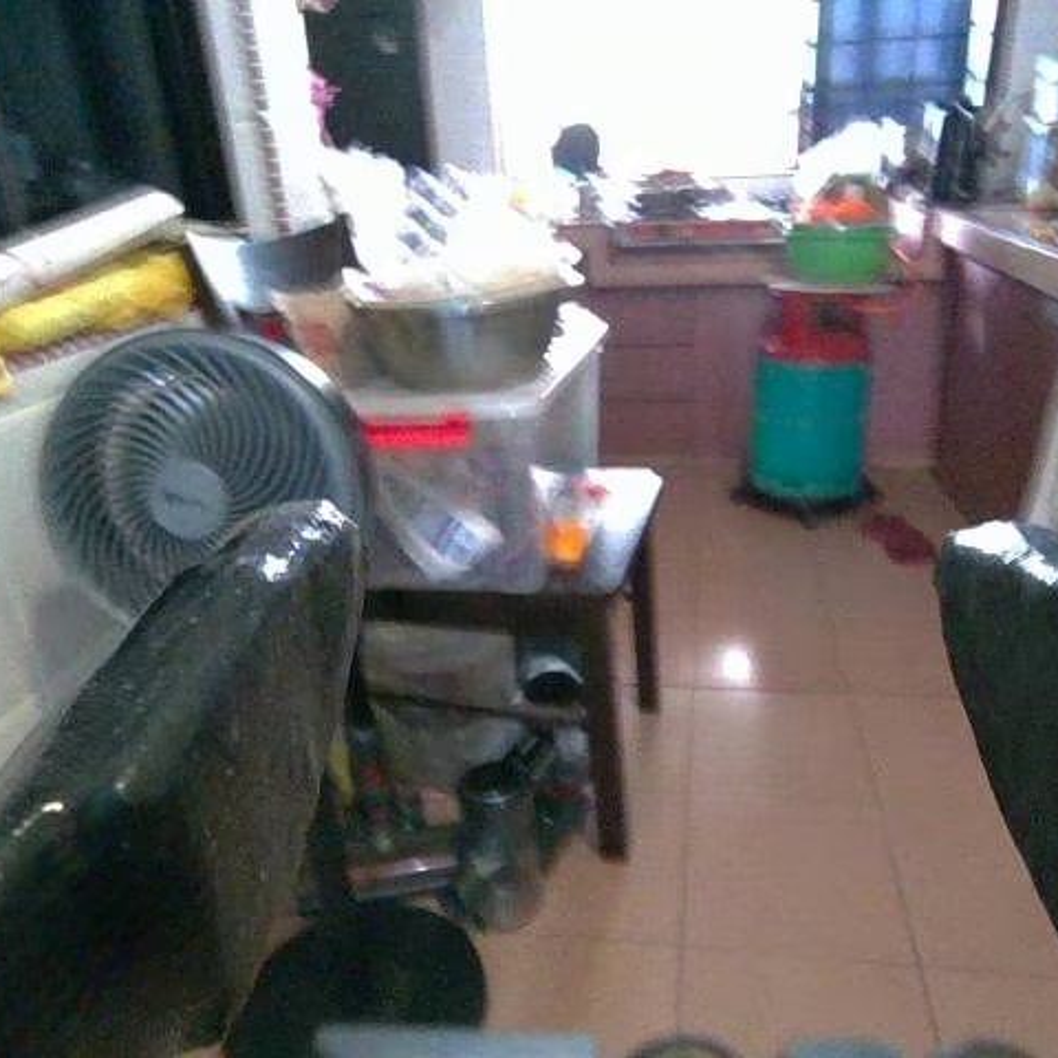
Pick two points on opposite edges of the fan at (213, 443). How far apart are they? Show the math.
True size ≈ 24.6 cm
Opposite edges: (46, 509), (337, 395)
Size in the image = √((337 - 46)² + (509 - 395)²) = 313 px
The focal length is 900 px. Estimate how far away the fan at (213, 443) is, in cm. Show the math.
Distance from the camera = focal length × true size / size in the image = 900 × 24.6 / 313 = 70.7 cm
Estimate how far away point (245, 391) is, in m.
0.672
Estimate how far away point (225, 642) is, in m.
0.069
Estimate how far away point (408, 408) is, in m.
0.965
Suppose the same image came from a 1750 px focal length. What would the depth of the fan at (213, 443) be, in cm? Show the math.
Distance from the camera = focal length × true size / size in the image = 1750 × 24.6 / 313 = 137.5 cm
